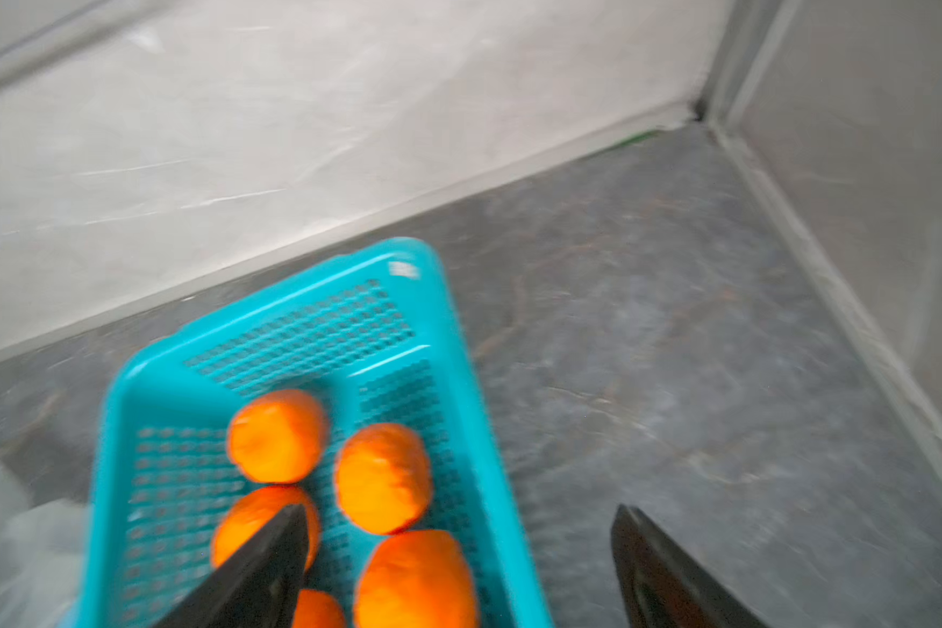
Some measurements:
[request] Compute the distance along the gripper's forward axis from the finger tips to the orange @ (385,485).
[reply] Along the tool axis, the orange @ (385,485) sits beyond the tool tip by 0.102 meters.
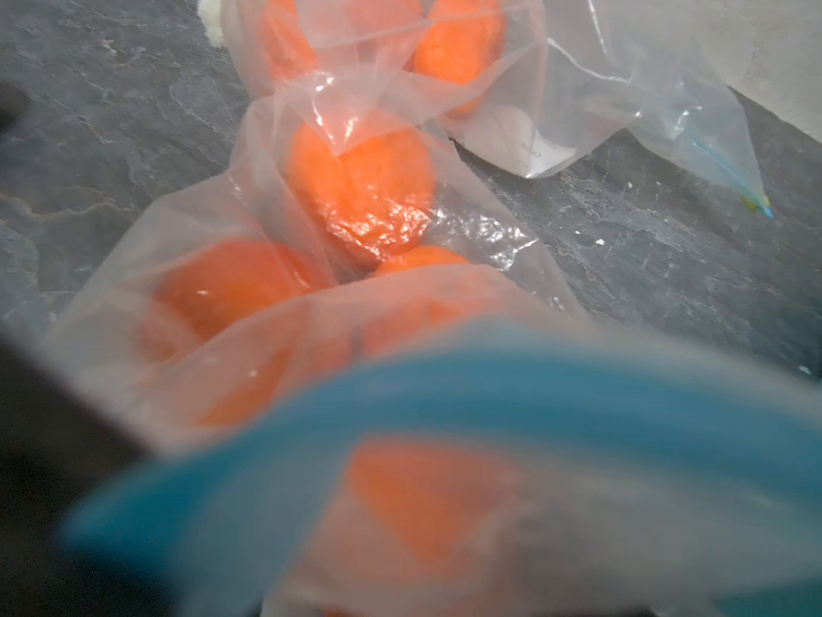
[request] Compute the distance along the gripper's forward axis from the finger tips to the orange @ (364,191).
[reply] Along the tool axis, the orange @ (364,191) sits beyond the tool tip by 0.104 meters.
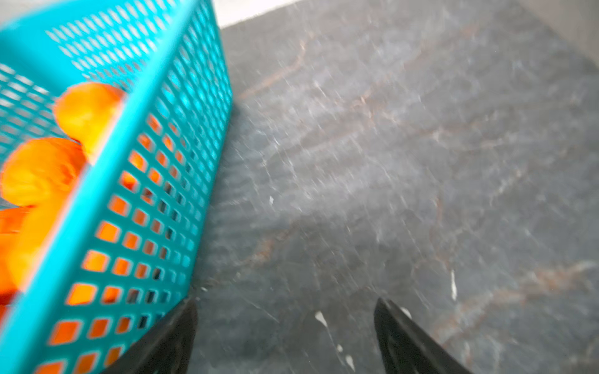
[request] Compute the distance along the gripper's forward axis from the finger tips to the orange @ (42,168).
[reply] Along the tool axis, the orange @ (42,168) sits beyond the tool tip by 0.089 meters.
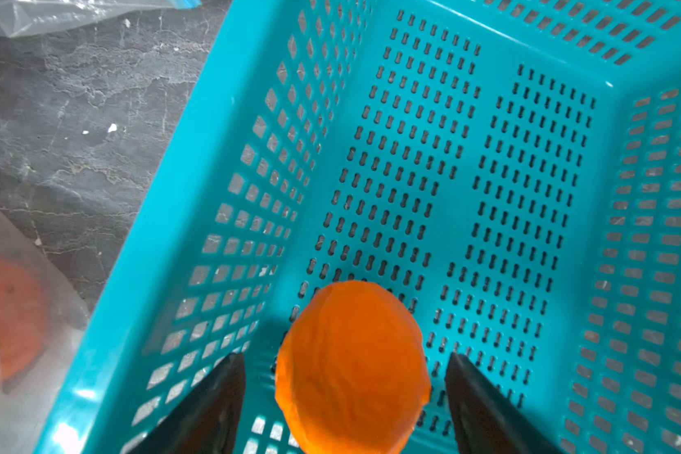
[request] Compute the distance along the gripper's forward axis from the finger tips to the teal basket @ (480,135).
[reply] Along the tool axis, the teal basket @ (480,135) sits beyond the tool tip by 0.137 meters.
